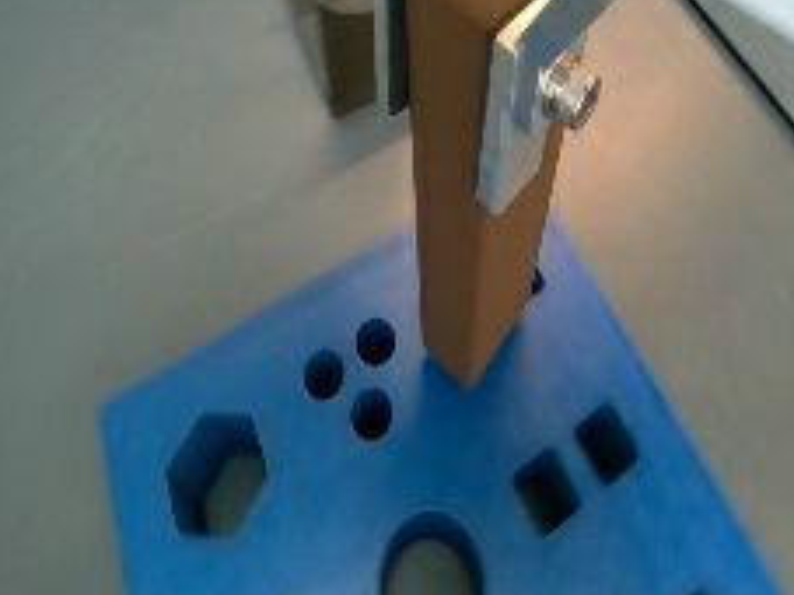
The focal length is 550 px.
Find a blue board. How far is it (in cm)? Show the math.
Location: (585, 523)
Endpoints: (106, 453), (694, 453)
Size in pixels = 694 − 106 = 588 px
True size ≈ 25.9 cm
Depth = focal length × true size ÷ size in pixels = 550 × 25.9 ÷ 588 = 24.2 cm
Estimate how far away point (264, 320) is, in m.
0.27
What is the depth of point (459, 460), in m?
0.24
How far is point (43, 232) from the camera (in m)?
0.34
